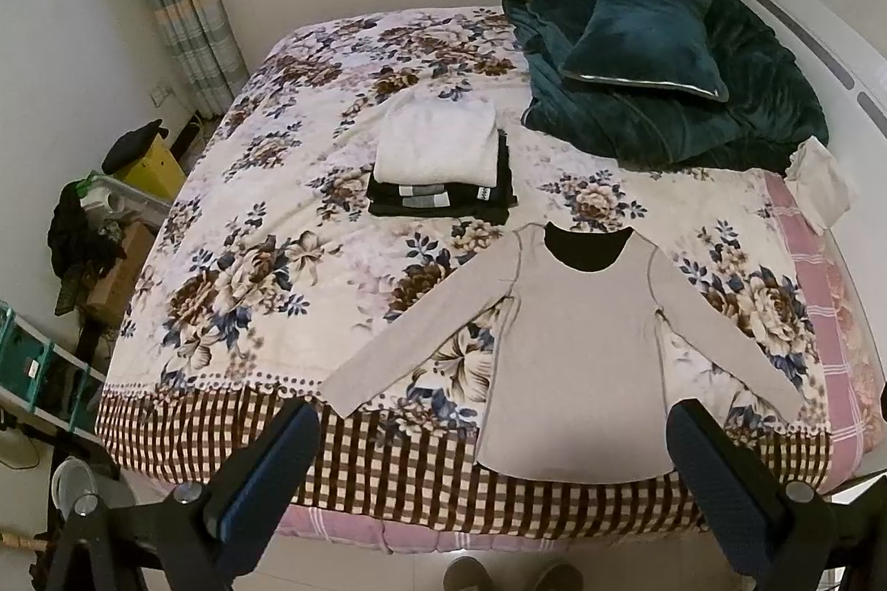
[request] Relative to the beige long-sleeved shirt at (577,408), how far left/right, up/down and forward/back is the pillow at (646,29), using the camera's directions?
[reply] Right by 0.243 m, up by 0.808 m, forward by 0.199 m.
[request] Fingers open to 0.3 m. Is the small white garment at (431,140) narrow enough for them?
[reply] Yes.
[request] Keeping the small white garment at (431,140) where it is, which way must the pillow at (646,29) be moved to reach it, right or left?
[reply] Left.
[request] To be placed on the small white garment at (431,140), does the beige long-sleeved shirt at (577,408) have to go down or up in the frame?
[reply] Up.
